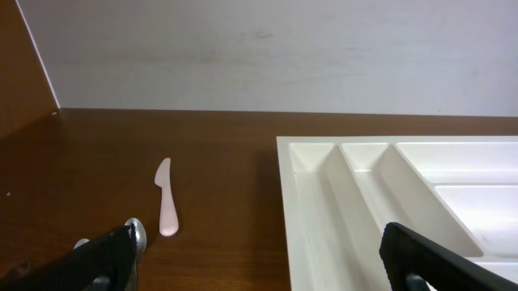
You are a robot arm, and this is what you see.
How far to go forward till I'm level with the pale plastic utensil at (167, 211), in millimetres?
The pale plastic utensil at (167, 211) is 188 millimetres ahead.

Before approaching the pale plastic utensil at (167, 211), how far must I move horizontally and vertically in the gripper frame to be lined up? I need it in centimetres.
The sideways and vertical offset from the gripper's axis to the pale plastic utensil at (167, 211) is 11.5 centimetres left and 14.6 centimetres down.

